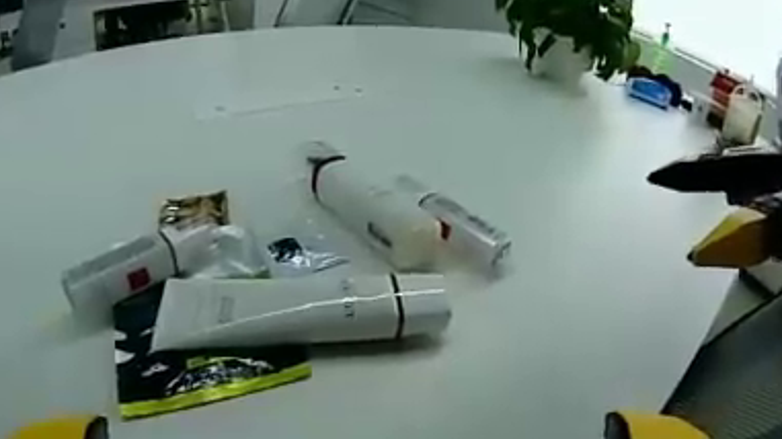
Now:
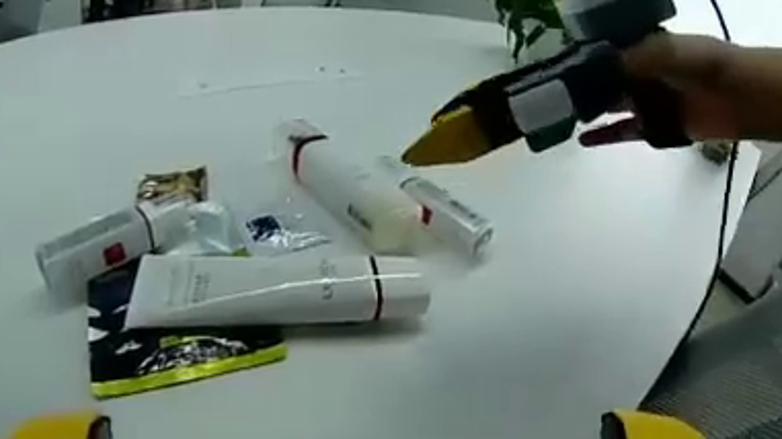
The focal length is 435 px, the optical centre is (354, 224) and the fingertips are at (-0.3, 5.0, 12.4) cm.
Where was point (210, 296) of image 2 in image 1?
[235, 317]
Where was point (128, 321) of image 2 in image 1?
[154, 343]
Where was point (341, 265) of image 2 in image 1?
[362, 284]
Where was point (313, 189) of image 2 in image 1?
[333, 210]
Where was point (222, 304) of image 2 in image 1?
[247, 325]
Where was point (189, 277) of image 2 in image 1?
[214, 300]
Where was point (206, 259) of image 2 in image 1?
[229, 281]
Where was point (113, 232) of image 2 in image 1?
[137, 258]
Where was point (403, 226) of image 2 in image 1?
[423, 243]
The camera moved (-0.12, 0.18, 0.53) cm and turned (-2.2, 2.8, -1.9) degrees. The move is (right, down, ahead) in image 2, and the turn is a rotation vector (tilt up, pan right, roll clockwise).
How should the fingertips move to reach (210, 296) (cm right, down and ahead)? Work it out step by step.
Match in image 1: (235, 317)
Lens distortion: small
Without the rotation = (235, 317) rotated by (2.2, -2.8, 1.9) degrees = (210, 297)
Parallax in y = 297 - 296 = 1 px, too small to triangulate
Estimated depth ≈ 24.8 cm
Right of the camera ≈ -8.6 cm
Down from the camera ≈ 4.3 cm
Offset = (right, down, depth) - fingertips = (-8.6, 4.3, 24.8) - (-0.3, 5.0, 12.4) = (-8.3, -0.7, 12.4) cm
Between the fingers? no
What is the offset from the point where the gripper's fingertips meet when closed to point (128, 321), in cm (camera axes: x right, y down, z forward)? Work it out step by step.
Match in image 1: (154, 343)
Lens distortion: too large to triangulate
Estimated depth ≈ 23.3 cm
Right of the camera ≈ -13.7 cm
Down from the camera ≈ 5.8 cm
Offset = (right, down, depth) - fingertips = (-13.7, 5.8, 23.3) - (-0.3, 5.0, 12.4) = (-13.4, 0.8, 10.9) cm
Between the fingers? no
